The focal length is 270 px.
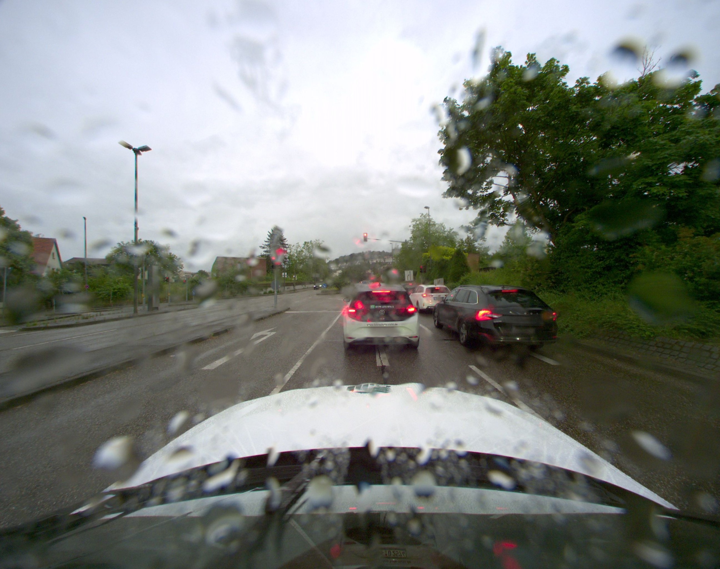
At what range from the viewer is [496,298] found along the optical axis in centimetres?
556

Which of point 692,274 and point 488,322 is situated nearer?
point 488,322

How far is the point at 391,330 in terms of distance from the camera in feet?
19.0

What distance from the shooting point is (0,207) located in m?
25.9

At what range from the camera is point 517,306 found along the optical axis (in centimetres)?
546

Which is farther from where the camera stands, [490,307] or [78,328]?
[78,328]

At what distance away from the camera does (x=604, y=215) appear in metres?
8.23

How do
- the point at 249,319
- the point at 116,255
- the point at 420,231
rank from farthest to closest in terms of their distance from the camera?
the point at 116,255
the point at 420,231
the point at 249,319

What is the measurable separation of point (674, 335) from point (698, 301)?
5.68 feet

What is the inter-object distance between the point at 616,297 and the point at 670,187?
3012 mm

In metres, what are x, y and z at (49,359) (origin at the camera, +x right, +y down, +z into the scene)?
(-6.94, 1.66, 5.93)

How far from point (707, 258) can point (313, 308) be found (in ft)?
51.0

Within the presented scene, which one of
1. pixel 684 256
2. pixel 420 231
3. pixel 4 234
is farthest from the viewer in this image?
pixel 420 231

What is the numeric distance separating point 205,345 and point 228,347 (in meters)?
0.83

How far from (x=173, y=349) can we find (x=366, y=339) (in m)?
4.58

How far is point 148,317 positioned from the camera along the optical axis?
15029 mm

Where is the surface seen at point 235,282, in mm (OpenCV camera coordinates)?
(-19771, 22, 41294)

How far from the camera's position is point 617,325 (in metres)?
6.45

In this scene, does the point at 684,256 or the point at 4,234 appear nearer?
the point at 684,256

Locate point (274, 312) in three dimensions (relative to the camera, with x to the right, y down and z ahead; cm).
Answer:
(-462, 150, 1368)

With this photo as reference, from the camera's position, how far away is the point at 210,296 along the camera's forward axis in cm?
3825

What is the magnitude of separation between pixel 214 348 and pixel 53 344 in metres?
5.49

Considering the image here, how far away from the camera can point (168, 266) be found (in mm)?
67781
